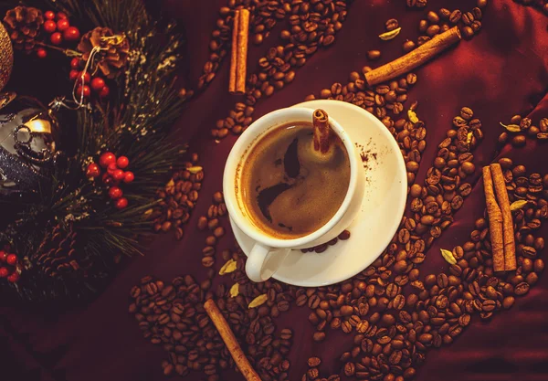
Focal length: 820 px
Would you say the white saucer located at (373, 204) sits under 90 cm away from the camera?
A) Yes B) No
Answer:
A) Yes
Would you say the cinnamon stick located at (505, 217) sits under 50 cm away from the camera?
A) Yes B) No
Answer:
B) No
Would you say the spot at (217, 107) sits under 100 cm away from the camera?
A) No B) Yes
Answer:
B) Yes
